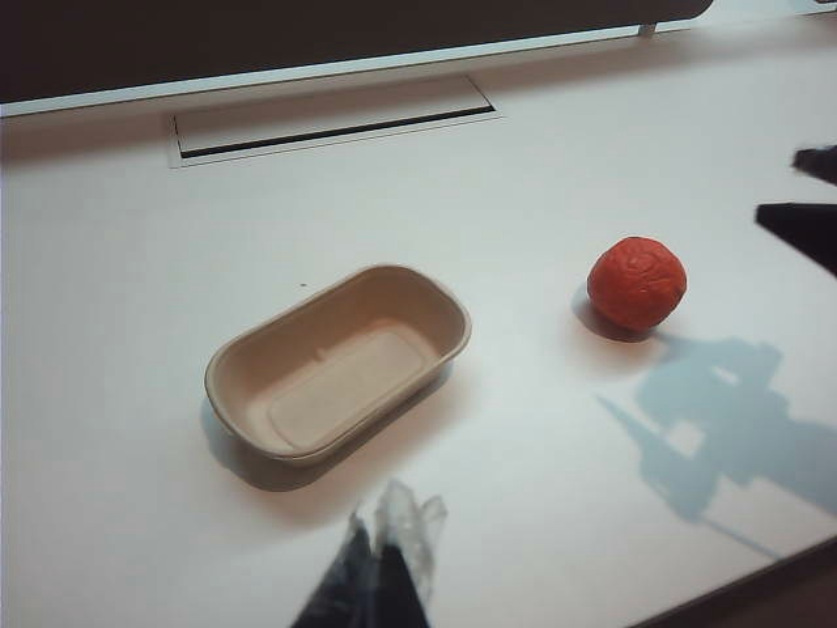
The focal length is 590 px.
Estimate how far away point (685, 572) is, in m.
0.374
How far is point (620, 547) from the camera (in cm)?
38.3
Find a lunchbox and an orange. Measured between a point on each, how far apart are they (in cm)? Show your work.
Lunchbox: pixel (339, 363), depth ≈ 47.1 cm
Orange: pixel (637, 283), depth ≈ 46.1 cm
Gap across the image ≈ 24.1 cm
Depth gap = 47.1 - 46.1 = 1.0 cm
Distance = √(gap across the image² + depth gap²) = √(24.1² + 1.0²) = 24.1 cm
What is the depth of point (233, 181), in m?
0.628
